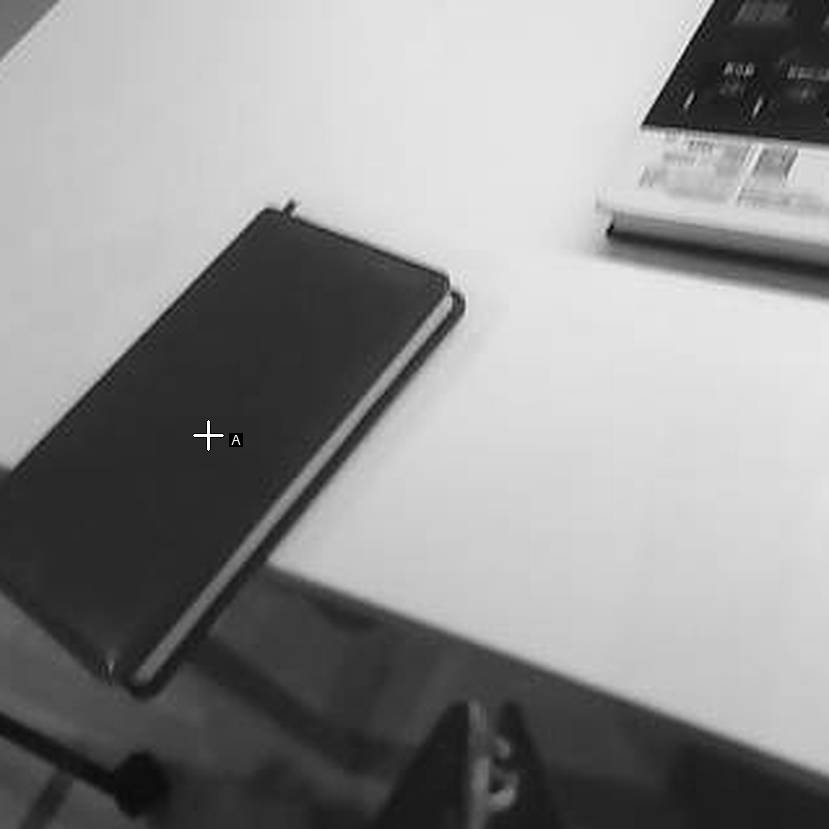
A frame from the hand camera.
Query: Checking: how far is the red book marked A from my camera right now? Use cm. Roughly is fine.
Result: 53 cm.
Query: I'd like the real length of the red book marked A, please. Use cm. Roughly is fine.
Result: 21 cm.
